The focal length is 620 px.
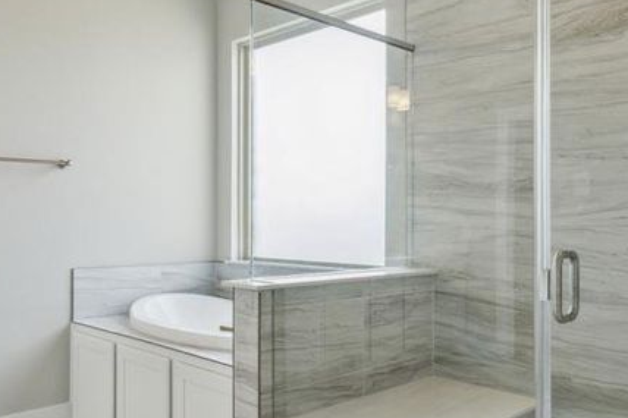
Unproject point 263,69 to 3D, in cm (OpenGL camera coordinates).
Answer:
(-23, 61, -272)

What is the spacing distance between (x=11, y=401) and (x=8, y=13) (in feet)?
6.19

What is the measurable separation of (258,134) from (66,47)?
119 cm

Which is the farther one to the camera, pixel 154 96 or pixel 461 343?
pixel 154 96

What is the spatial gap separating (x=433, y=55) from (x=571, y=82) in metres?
0.50

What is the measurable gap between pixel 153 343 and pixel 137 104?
56.9 inches

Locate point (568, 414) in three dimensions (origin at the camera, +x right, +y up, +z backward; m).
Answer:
(0.71, -0.59, -1.90)

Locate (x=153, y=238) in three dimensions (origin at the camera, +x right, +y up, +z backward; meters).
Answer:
(-0.94, -0.17, -3.47)

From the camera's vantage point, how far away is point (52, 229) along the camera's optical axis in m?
2.99

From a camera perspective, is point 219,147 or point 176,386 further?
point 219,147

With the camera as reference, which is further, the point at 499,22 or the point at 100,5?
the point at 100,5

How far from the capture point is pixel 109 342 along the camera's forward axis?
2.81 m

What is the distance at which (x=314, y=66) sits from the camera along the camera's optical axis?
2.58 metres

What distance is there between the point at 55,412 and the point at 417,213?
6.81 ft

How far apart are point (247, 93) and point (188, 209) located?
0.79 meters

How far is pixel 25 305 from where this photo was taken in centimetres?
288

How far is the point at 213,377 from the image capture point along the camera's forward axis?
2.31 meters

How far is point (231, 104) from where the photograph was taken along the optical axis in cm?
373

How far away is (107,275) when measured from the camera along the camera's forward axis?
3208 mm

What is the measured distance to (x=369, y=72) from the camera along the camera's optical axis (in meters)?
2.42

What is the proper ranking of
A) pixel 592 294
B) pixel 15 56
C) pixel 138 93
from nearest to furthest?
pixel 592 294
pixel 15 56
pixel 138 93

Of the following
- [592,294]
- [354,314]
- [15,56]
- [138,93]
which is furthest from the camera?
[138,93]

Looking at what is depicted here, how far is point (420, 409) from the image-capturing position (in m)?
2.15
